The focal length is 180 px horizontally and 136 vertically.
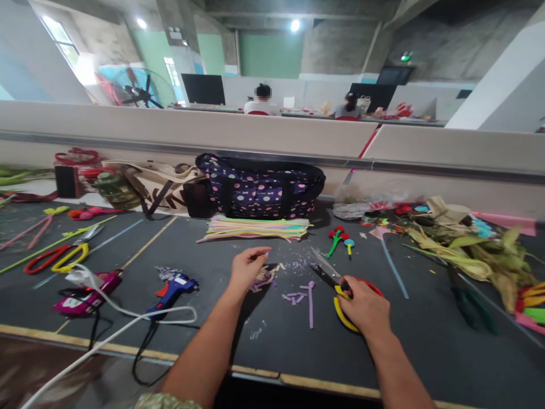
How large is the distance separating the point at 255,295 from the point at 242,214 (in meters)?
0.32

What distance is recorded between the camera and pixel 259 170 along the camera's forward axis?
1.810ft

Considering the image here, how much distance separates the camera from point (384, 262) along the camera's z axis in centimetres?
50.9

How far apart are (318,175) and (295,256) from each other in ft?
1.06

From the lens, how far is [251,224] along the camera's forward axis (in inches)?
22.57

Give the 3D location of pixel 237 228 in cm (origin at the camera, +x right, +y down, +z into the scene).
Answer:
(-10.9, 10.0, 56.2)

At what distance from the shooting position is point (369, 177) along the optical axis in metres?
0.62

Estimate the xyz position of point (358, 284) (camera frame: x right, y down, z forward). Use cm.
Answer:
(18.9, 23.2, 38.9)

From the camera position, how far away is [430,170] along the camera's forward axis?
576 millimetres

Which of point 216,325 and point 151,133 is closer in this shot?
point 216,325

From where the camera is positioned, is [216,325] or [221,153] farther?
[221,153]

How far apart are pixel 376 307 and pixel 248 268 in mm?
268

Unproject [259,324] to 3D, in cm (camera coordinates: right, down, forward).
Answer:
(-2.7, 32.4, 36.5)

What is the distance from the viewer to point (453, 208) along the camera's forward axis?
1.870ft

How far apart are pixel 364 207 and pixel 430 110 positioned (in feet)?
11.81

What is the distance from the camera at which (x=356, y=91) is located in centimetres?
282.5

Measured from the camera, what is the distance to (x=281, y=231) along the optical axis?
56.0 centimetres

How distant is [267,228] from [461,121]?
251.5cm

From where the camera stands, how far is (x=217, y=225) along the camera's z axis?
0.56 metres

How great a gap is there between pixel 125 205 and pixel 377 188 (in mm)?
963
